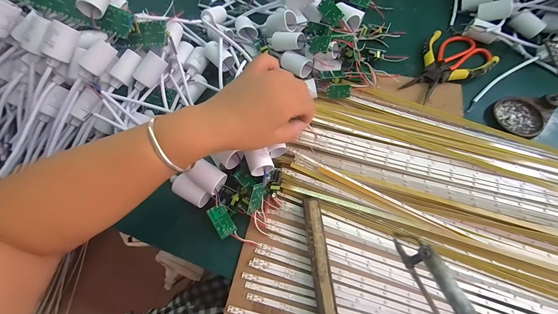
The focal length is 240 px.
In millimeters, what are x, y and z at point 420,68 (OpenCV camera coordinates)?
(230, -144, 392)

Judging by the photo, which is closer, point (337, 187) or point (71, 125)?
point (337, 187)

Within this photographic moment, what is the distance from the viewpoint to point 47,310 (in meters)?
0.922

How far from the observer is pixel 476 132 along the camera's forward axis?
1.094 ft

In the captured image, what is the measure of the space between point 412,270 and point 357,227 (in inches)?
3.89

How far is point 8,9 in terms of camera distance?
295 mm

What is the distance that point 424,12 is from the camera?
0.441m

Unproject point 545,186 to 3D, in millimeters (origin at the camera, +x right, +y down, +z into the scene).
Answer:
(308, 34, 278)

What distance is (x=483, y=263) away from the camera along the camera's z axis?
268mm

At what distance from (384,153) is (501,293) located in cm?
19.1

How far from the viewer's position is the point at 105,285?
1.111 metres

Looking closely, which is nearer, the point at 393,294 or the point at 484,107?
the point at 393,294

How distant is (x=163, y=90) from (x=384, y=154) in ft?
1.036

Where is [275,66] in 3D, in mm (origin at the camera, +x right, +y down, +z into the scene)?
(-4, -102, 272)

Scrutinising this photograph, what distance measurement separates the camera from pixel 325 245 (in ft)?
0.899

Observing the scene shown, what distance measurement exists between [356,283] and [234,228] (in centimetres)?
15.4

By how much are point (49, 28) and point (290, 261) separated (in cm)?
39.8

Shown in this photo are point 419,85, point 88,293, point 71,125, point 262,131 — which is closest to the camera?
point 262,131

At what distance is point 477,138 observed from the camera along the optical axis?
322mm

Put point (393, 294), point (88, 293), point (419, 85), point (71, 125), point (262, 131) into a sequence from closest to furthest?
point (262, 131) → point (393, 294) → point (71, 125) → point (419, 85) → point (88, 293)

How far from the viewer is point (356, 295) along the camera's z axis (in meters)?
0.268

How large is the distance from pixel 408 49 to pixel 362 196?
0.284 meters
